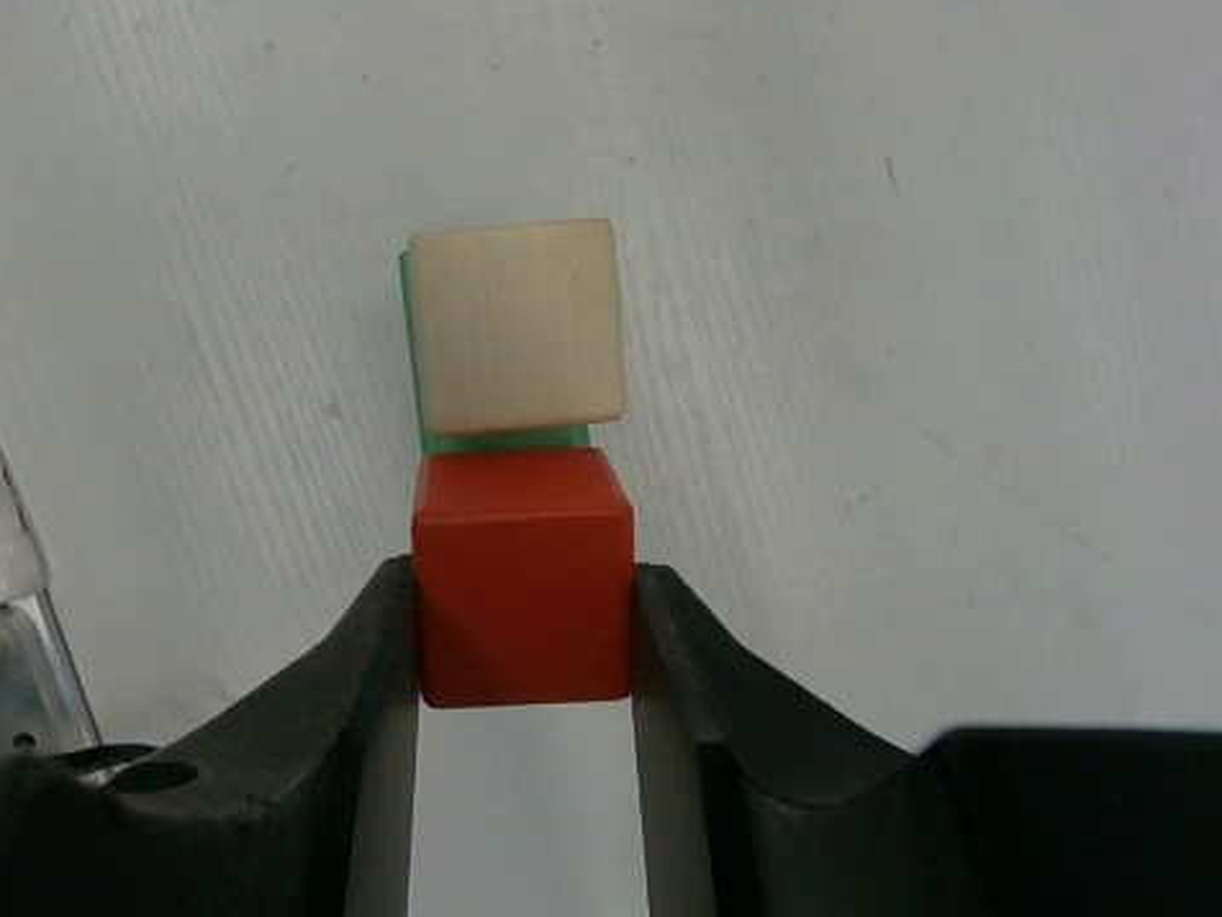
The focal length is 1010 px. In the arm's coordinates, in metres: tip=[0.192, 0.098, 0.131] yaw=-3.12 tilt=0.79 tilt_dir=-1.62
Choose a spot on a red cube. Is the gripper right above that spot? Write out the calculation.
Red cube: pixel (522, 548)
Spot straight below the gripper: (537, 561)
Offset right in the image ~ -0.003 m
Offset up in the image ~ 0.005 m
Image right, in the arm's axes = (cos(yaw), sin(yaw)) = (cos(-3.12), sin(-3.12)) = (-1.000, -0.022)
Image up, in the arm's axes = (-sin(yaw), cos(yaw)) = (0.022, -1.000)
Move = offset right * image right + offset up * image up = -0.003 * (-1.000, -0.022) + 0.005 * (0.022, -1.000) = (0.003, -0.005) m
New position = tip + move = (0.192, 0.098) + (0.003, -0.005) = (0.195, 0.093) m
Length of the move = sqrt(0.003**2 + (-0.005)**2) = 0.006 m
Lined up (within 0.02 m)? 0.006 < 0.02, so yes
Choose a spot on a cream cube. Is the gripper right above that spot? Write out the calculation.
Cream cube: pixel (517, 322)
Spot straight below the gripper: (537, 561)
Offset right in the image ~ -0.003 m
Offset up in the image ~ 0.035 m
Image right, in the arm's axes = (cos(yaw), sin(yaw)) = (cos(-3.12), sin(-3.12)) = (-1.000, -0.022)
Image up, in the arm's axes = (-sin(yaw), cos(yaw)) = (0.022, -1.000)
Move = offset right * image right + offset up * image up = -0.003 * (-1.000, -0.022) + 0.035 * (0.022, -1.000) = (0.004, -0.035) m
New position = tip + move = (0.192, 0.098) + (0.004, -0.035) = (0.196, 0.063) m
Length of the move = sqrt(0.004**2 + (-0.035)**2) = 0.035 m
Lined up (within 0.02 m)? 0.035 >= 0.02, so no
